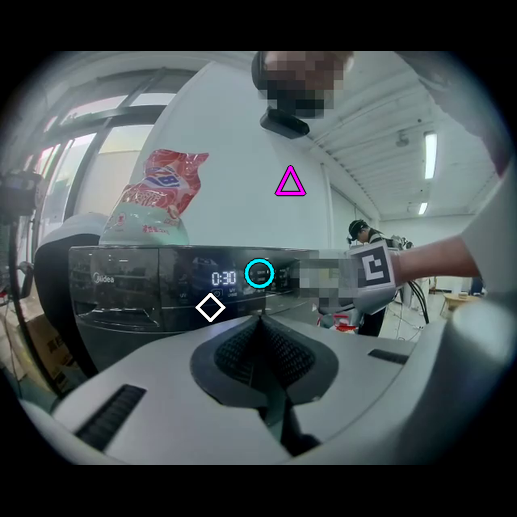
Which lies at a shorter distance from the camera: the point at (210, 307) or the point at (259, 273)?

The point at (210, 307)

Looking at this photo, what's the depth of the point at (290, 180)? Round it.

Roughly 144 cm

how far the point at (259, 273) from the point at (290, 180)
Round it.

Roughly 166 cm

